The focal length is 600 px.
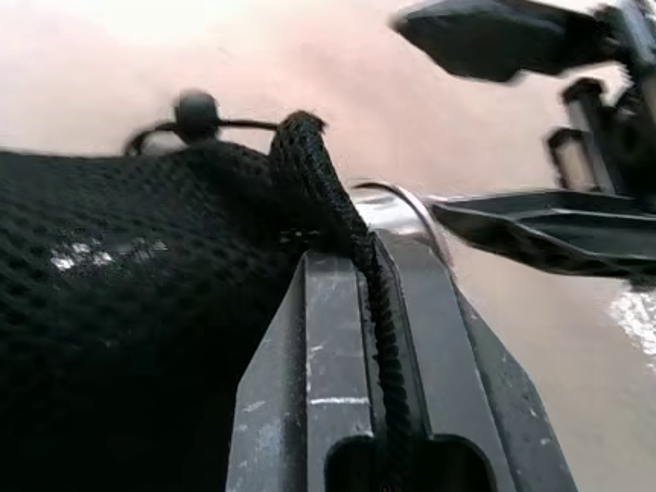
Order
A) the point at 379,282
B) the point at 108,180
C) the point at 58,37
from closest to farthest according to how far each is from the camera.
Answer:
the point at 379,282
the point at 108,180
the point at 58,37

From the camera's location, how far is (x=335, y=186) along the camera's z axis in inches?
3.57

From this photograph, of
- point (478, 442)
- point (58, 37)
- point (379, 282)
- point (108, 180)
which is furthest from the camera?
point (58, 37)

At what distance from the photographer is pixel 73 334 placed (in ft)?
0.270

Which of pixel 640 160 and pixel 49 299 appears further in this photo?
pixel 640 160

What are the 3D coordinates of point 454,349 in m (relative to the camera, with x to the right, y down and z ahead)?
(0.014, 0.011, 0.068)

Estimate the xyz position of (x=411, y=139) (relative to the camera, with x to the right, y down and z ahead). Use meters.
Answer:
(0.034, -0.044, 0.247)

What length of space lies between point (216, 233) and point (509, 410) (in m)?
0.054

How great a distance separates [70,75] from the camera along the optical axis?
6.63 inches

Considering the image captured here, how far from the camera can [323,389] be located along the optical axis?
0.063m

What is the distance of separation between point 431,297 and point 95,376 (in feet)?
0.152

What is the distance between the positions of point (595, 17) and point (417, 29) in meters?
0.063

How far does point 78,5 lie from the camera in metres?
0.180

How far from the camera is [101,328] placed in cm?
8.5

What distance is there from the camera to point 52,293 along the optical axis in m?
0.084

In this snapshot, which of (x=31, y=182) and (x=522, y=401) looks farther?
(x=31, y=182)

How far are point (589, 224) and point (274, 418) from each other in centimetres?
12.4

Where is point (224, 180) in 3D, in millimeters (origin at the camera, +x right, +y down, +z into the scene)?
(-18, -11, 103)

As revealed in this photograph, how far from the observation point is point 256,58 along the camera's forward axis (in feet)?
0.708

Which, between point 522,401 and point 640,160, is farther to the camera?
point 640,160

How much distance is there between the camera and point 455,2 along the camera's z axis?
0.576 ft

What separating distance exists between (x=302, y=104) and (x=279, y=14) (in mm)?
43

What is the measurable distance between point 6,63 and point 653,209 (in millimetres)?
182
